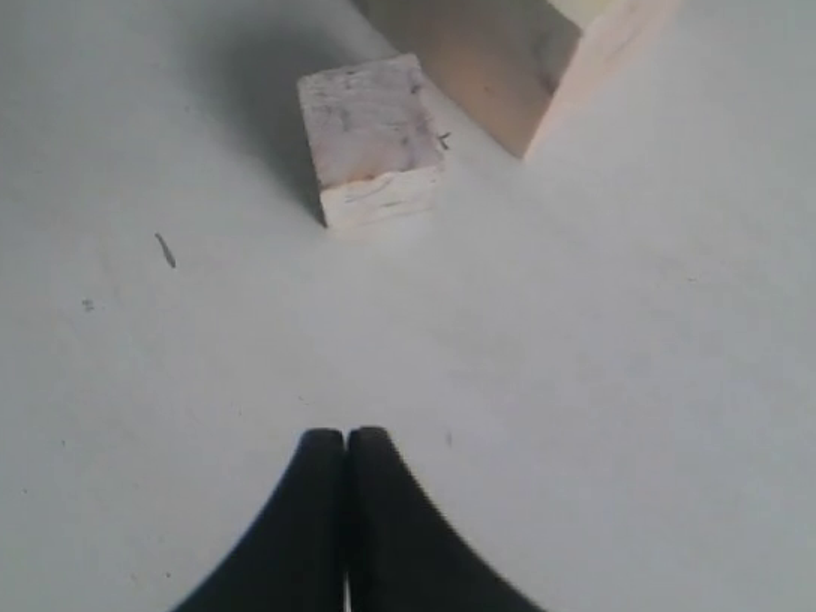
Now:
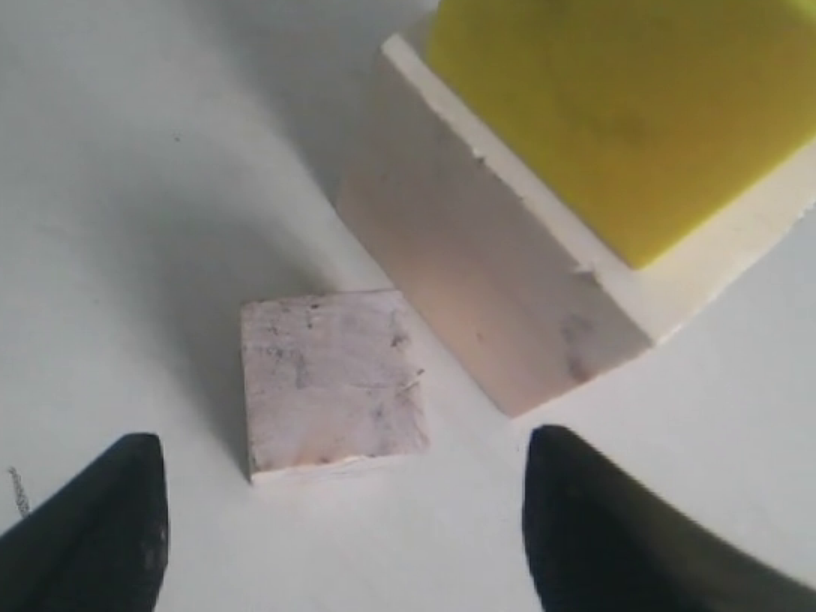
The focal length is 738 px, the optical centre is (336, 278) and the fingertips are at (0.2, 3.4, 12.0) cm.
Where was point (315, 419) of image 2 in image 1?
[359, 151]
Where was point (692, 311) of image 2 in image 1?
[611, 4]
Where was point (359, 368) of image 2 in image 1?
[387, 112]
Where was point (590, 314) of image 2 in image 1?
[544, 26]
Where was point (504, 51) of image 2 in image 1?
out of view
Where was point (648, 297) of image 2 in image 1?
[578, 0]
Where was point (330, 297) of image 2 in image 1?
[361, 65]
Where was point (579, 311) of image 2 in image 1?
[538, 27]
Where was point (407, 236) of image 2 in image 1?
[420, 18]
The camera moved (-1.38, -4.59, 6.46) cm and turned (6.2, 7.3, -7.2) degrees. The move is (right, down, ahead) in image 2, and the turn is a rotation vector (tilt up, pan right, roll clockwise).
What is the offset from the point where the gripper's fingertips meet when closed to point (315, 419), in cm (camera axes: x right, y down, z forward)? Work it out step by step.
Match in image 1: (359, 151)
Lens distortion: small
Corrected for the turn = (359, 151) rotated by (-6.2, -7.3, 7.2) degrees = (276, 230)
Parallax in y = 230 − 419 = -189 px
Pixels from centre = 230 − 278 = -48 px
Depth = (focal length × move down − pixels from centre × move ahead) ÷ parallax = (738 × (-4.59) − (-48) × 6.46) ÷ (-189) = (-3387.42 − (-310.08)) ÷ (-189) = -3077.34 ÷ (-189) = 16.3 cm
Right of the camera = (x − centre x) × depth ÷ focal length = (315 − 336) × 16.3 ÷ 738 = -0.5 cm
Down from the camera = (y − centre y) × depth ÷ focal length = (419 − 278) × 16.3 ÷ 738 = 3.1 cm
From the fingertips = (right, down, depth) − fingertips = (-0.5, 3.1, 16.3) − (0.2, 3.4, 12.0) = (-0.7, -0.3, 4.3) cm
Between the fingers? no
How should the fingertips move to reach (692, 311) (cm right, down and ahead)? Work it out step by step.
Match in image 1: (611, 4)
Lens distortion: small
Corrected for the turn = (611, 4) rotated by (-6.2, -7.3, 7.2) degrees = (527, 128)
Parallax in y = 128 − 311 = -183 px
Pixels from centre = 128 − 278 = -150 px
Depth = (focal length × move down − pixels from centre × move ahead) ÷ parallax = (738 × (-4.59) − (-150) × 6.46) ÷ (-183) = (-3387.42 − (-969)) ÷ (-183) = -2418.42 ÷ (-183) = 13.2 cm
Right of the camera = (x − centre x) × depth ÷ focal length = (692 − 336) × 13.2 ÷ 738 = 6.4 cm
Down from the camera = (y − centre y) × depth ÷ focal length = (311 − 278) × 13.2 ÷ 738 = 0.6 cm
From the fingertips = (right, down, depth) − fingertips = (6.4, 0.6, 13.2) − (0.2, 3.4, 12.0) = (6.2, -2.8, 1.2) cm
Between the fingers? no
